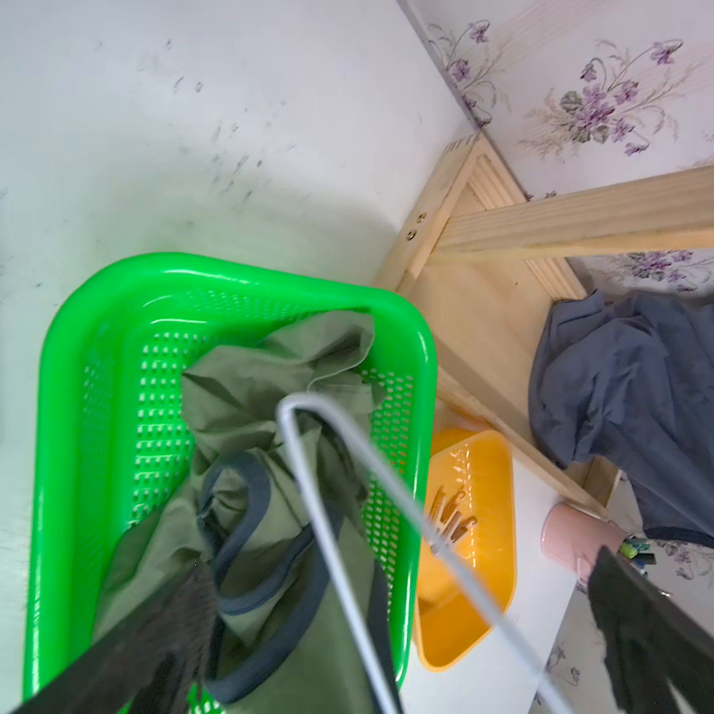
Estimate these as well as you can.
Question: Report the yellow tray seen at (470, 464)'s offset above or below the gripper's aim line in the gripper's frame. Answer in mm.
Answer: 272 mm down

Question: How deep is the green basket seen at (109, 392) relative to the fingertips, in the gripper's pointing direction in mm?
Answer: 173 mm

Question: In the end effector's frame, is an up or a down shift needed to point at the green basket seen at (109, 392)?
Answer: down

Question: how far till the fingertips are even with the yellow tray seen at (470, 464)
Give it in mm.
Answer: 343 mm

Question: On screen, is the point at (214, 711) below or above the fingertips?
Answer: below

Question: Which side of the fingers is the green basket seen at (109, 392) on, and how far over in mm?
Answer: 205 mm left

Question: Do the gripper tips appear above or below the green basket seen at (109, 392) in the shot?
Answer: below

